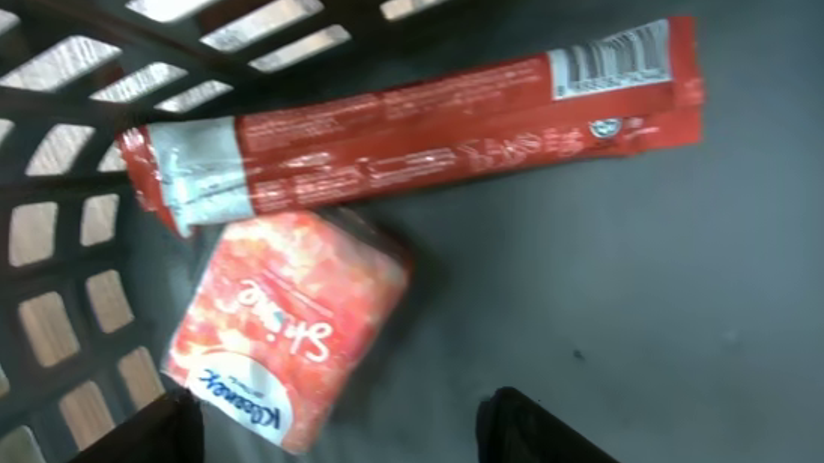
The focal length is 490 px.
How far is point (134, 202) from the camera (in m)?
0.164
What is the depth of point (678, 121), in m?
0.128
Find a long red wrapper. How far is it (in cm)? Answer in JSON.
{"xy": [421, 111], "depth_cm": 12.7}
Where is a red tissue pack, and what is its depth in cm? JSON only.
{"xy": [293, 322], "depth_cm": 14.3}
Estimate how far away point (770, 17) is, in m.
0.120
